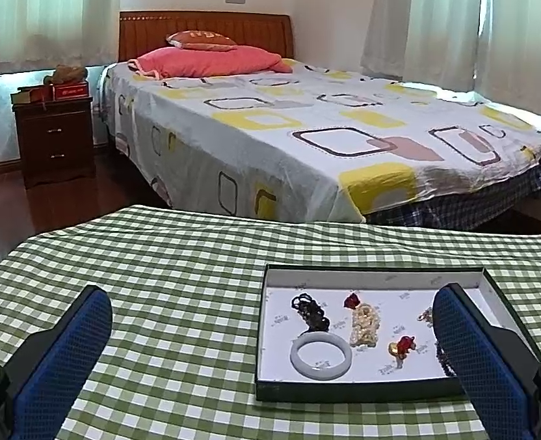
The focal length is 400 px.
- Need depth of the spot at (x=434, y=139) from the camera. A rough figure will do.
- It's roughly 115 centimeters from the lens.
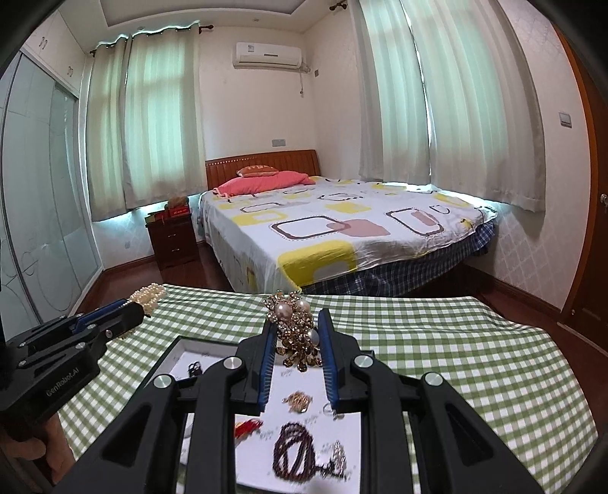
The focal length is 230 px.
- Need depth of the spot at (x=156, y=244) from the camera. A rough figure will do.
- It's roughly 192 centimeters from the lens.
